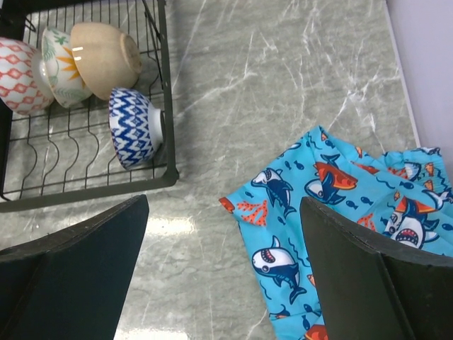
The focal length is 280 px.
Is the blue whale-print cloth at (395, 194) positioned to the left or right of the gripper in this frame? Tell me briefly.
Going by the photo, right.

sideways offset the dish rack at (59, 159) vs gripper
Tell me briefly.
It's 27.9cm to the left.

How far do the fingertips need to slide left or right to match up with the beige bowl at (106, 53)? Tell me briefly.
17.4cm to the left, more or less.

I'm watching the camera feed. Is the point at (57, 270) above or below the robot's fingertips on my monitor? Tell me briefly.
The point at (57, 270) appears below the robot's fingertips in the image.

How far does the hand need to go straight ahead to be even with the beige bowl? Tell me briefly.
About 29.1cm.

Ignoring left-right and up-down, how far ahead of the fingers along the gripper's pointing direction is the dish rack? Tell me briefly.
That'd be 21.7cm.

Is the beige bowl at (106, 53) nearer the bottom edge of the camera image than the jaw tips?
No.

